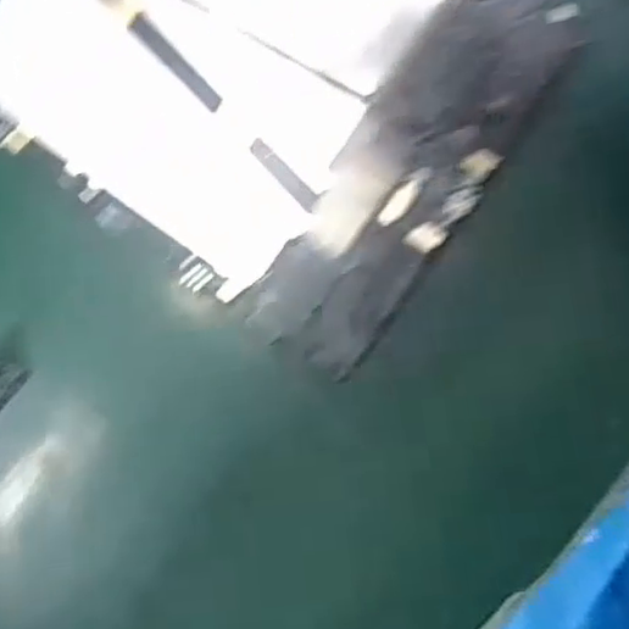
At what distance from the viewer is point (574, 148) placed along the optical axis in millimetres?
320

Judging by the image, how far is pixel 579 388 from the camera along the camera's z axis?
33.8cm

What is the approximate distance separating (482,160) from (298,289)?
0.076 metres

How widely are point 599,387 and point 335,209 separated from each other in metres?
0.134

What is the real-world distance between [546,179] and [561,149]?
0.013 m

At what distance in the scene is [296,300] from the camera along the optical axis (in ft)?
0.926

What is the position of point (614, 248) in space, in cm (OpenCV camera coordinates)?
(11.5, -2.8, 32.6)

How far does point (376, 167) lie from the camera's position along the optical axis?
27.6cm

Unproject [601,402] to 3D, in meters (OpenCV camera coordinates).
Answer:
(0.110, 0.032, 0.336)

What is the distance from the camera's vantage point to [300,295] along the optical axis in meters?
0.282

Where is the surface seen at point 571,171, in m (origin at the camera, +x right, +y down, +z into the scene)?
(0.100, -0.058, 0.324)

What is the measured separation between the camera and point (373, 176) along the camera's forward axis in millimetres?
276

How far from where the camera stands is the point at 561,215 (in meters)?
0.330

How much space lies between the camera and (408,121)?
275 mm

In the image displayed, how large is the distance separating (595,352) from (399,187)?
0.376 ft

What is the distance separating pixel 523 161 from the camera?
1.074 feet
